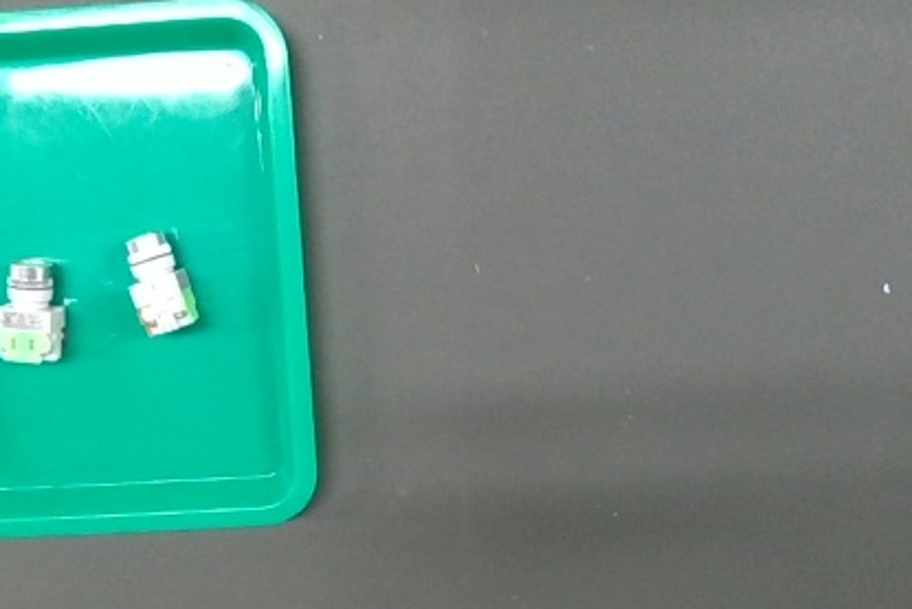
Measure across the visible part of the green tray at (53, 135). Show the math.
Physical size ≈ 33.1 cm
Edges: (68, 10), (105, 530)
Size in the image = √((105 − 68)² + (530 − 10)²) = 521 px
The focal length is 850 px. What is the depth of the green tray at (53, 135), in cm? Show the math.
Distance from the camera = focal length × physical size ÷ size in the image = 850 × 33.1 ÷ 521 = 54.0 cm
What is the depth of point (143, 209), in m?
0.555
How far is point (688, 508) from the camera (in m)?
0.588
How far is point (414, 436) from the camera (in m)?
0.583
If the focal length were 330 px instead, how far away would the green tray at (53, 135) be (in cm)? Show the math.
Distance from the camera = focal length × physical size ÷ size in the image = 330 × 33.1 ÷ 521 = 21.0 cm
